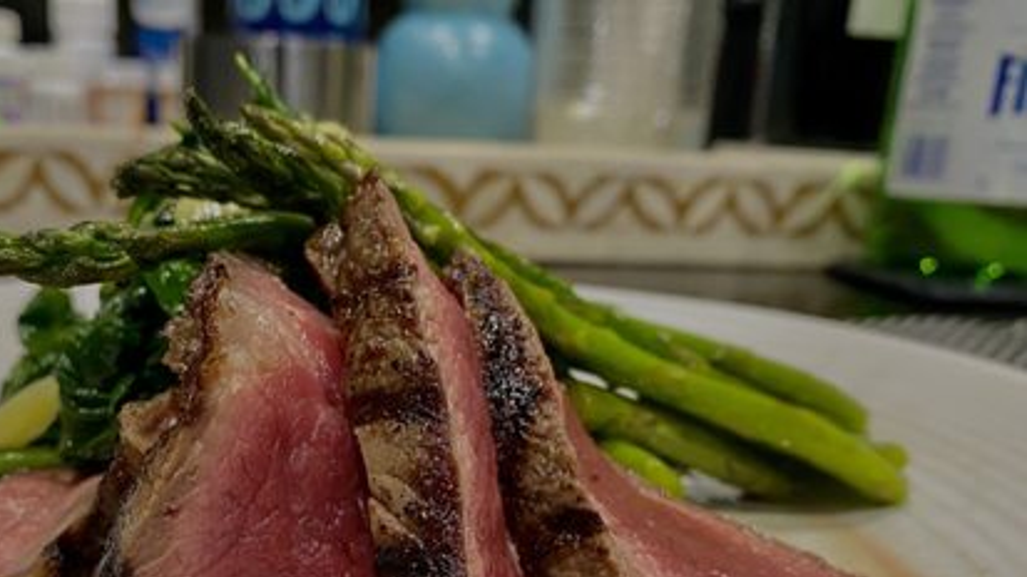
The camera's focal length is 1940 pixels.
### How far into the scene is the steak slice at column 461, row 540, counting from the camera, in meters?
0.317 m from the camera.

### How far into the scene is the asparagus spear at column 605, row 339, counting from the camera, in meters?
0.398 m from the camera.

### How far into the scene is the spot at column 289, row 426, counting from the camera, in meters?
0.332 m from the camera.

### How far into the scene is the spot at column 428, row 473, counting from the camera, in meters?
0.320 m from the camera.

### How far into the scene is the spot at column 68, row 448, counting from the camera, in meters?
0.396 m from the camera.

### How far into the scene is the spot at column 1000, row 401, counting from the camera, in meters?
0.449 m from the camera.

